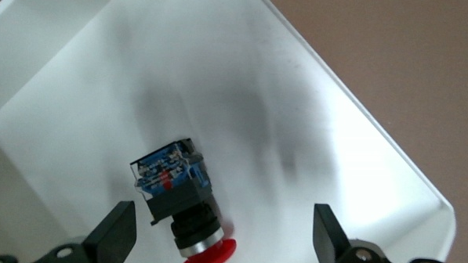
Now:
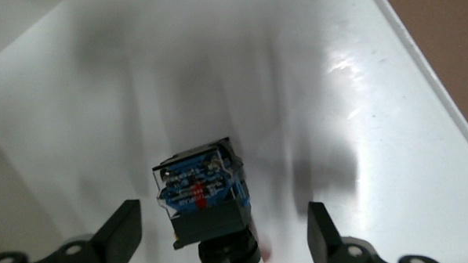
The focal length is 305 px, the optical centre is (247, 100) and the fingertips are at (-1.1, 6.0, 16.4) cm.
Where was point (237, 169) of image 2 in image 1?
[197, 161]
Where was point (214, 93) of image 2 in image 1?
[176, 106]
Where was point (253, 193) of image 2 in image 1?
[214, 181]
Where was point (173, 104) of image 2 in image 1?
[146, 116]
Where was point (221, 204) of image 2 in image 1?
[182, 184]
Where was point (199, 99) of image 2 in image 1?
[165, 111]
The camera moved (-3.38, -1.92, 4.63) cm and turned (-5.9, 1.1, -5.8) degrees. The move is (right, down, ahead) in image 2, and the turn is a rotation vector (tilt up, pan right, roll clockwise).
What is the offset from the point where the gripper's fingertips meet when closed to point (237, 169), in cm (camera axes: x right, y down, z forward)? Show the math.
Match in image 1: (197, 161)
Lens distortion: small
With the camera's turn undone = (197, 161) rotated by (5.9, -1.1, 5.8) degrees = (187, 124)
Parallax in x = 187 − 237 = -50 px
Pixels from centre = 187 − 247 = -60 px
Depth = (focal length × move right − pixels from centre × move ahead) ÷ parallax = (305 × (-3.38) − (-60) × 4.63) ÷ (-50) = (-1030.9 − (-277.8)) ÷ (-50) = -753.1 ÷ (-50) = 15.1 cm
Right of the camera = (x − centre x) × depth ÷ focal length = (237 − 247) × 15.1 ÷ 305 = -0.5 cm
Down from the camera = (y − centre y) × depth ÷ focal length = (169 − 100) × 15.1 ÷ 305 = 3.4 cm
From the fingertips = (right, down, depth) − fingertips = (-0.5, 3.4, 15.1) − (-1.1, 6.0, 16.4) = (0.6, -2.6, -1.3) cm
Between the fingers? no
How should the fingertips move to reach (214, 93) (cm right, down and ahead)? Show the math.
Match in image 1: (176, 106)
Lens distortion: small
With the camera's turn undone = (176, 106) rotated by (5.9, -1.1, 5.8) degrees = (171, 67)
Parallax in x = 171 − 214 = -43 px
Pixels from centre = 171 − 247 = -76 px
Depth = (focal length × move right − pixels from centre × move ahead) ÷ parallax = (305 × (-3.38) − (-76) × 4.63) ÷ (-43) = (-1030.9 − (-351.88)) ÷ (-43) = -679.02 ÷ (-43) = 15.8 cm
Right of the camera = (x − centre x) × depth ÷ focal length = (214 − 247) × 15.8 ÷ 305 = -1.7 cm
Down from the camera = (y − centre y) × depth ÷ focal length = (93 − 100) × 15.8 ÷ 305 = -0.4 cm
From the fingertips = (right, down, depth) − fingertips = (-1.7, -0.4, 15.8) − (-1.1, 6.0, 16.4) = (-0.6, -6.4, -0.6) cm
Between the fingers? no
